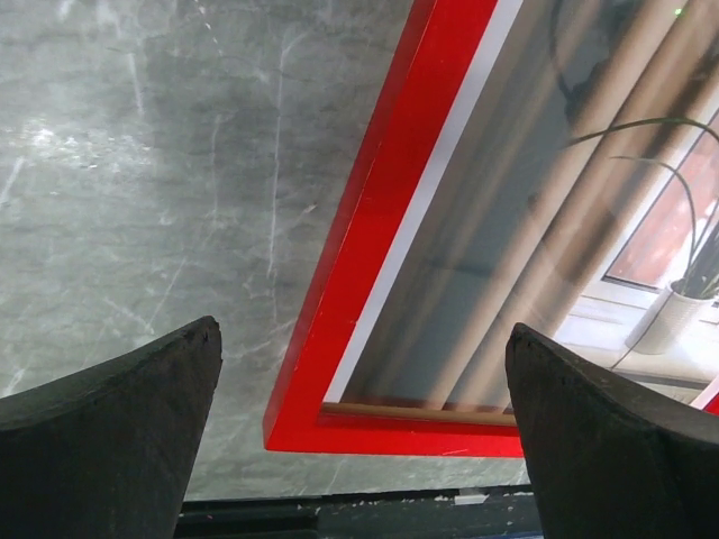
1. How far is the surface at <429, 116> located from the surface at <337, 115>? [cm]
Approximately 3.4 centimeters.
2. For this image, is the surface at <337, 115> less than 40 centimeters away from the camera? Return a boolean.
True
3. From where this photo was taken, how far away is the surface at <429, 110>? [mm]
Approximately 178 millimeters.
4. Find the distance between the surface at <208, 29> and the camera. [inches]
Approximately 6.2 inches.
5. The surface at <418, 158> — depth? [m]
Approximately 0.188 meters.
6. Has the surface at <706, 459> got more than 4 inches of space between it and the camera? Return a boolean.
False
